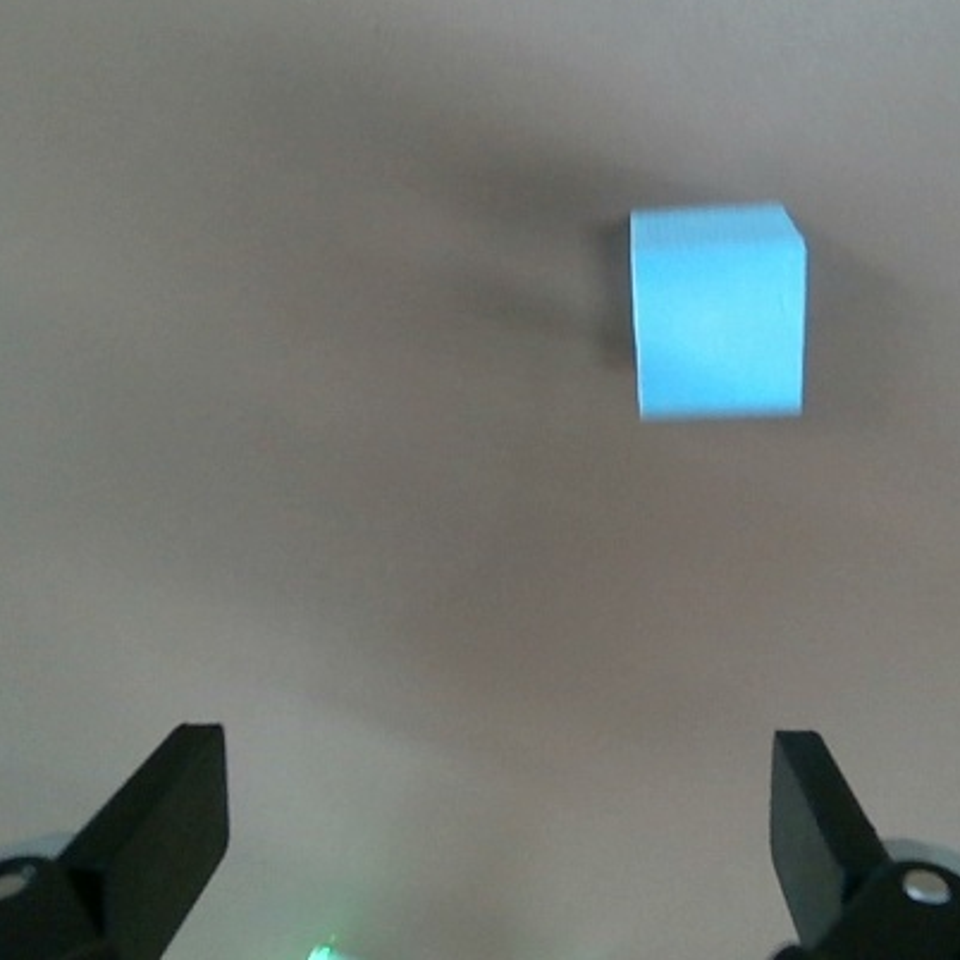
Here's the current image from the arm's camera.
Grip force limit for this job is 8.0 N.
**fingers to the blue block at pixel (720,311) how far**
roughly 19 cm

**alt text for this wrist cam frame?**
A light blue block on a plain grey-brown surface, with dark gripper fingers at the lower corners.

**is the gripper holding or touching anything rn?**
No, the fingers are open with nothing between them.

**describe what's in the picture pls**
A bright blue block sits at the upper right of a plain grey-brown surface, with two black gripper fingers at the bottom corners and a small green glow at the bottom edge.

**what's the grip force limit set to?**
8.0 N

